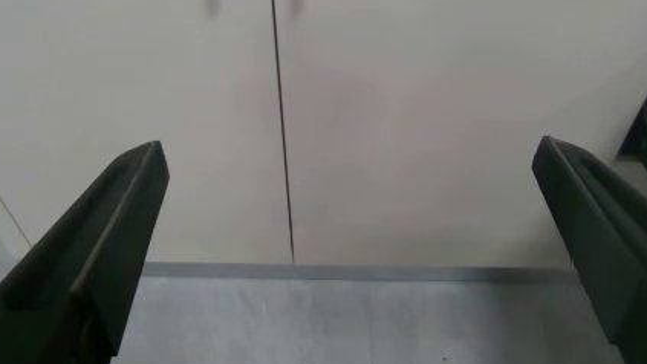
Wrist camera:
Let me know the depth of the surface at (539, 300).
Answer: 0.836 m
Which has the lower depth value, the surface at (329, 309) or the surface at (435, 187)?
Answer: the surface at (435, 187)
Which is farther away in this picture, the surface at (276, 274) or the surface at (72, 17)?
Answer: the surface at (276, 274)
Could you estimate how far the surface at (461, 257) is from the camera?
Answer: 0.741 m
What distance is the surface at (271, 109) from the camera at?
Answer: 0.558 m
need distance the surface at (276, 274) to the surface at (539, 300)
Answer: 0.446 m
